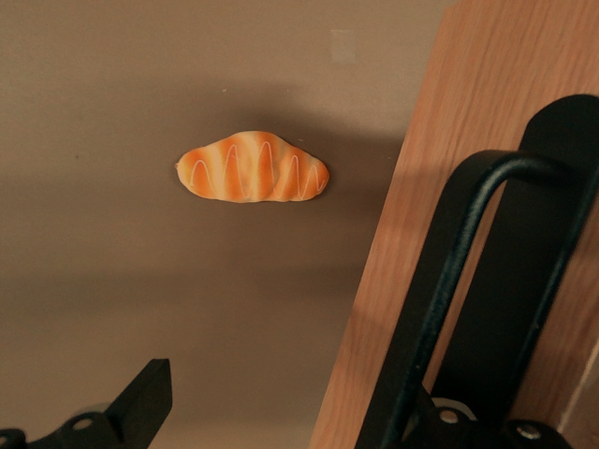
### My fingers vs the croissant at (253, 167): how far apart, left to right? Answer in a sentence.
The TCP must translate sideways to align with the croissant at (253, 167), by 2.7 centimeters to the left.

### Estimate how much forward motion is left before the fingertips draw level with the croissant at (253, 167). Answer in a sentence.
Along the tool axis, the croissant at (253, 167) sits beyond the tool tip by 14.9 centimeters.

